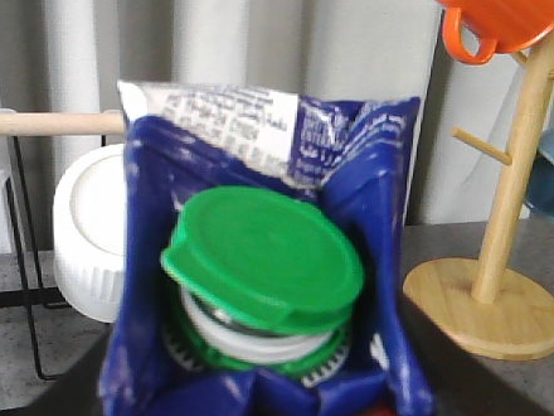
What is the depth value of point (140, 100) in m?
Answer:
0.118 meters
What is the depth value of point (346, 67) in m?
Answer:
0.562 meters
What is the depth value of point (380, 382) in m?
Answer:
0.088 meters
